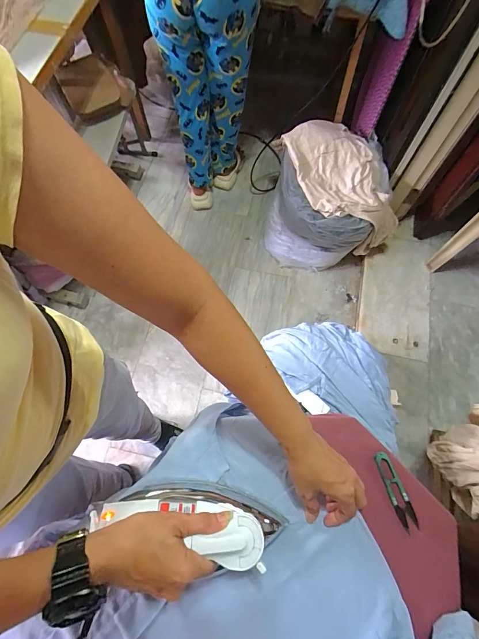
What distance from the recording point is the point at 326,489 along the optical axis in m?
0.401

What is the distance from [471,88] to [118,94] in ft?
4.300

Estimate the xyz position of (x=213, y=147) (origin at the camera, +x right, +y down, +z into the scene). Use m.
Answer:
(-0.121, -0.794, 1.488)

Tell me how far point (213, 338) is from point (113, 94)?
1500mm

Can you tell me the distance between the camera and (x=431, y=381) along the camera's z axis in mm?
1335

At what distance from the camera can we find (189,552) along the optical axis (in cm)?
32.6

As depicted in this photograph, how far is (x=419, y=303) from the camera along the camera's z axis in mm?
1414

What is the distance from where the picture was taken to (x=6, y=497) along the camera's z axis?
334 mm

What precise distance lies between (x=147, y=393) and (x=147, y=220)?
116.9cm

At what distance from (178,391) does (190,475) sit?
34.41 inches

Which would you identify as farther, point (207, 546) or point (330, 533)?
point (330, 533)

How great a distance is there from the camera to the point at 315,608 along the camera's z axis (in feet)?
1.323

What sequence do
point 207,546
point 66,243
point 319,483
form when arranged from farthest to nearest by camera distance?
point 319,483
point 207,546
point 66,243

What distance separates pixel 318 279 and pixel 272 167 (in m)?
0.681

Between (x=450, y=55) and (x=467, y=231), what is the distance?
1.927 feet

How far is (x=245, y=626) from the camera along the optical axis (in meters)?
0.405

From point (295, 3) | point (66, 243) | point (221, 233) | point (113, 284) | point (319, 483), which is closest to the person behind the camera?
point (66, 243)

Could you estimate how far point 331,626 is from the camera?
39.4 cm

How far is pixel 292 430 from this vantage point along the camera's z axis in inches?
15.06

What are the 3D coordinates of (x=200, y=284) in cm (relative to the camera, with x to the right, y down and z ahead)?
(-3.9, -3.6, 32.3)

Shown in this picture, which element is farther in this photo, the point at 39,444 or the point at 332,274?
the point at 332,274

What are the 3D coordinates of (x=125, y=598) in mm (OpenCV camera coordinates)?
(-146, 359, 414)

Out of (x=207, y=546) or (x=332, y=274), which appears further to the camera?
(x=332, y=274)
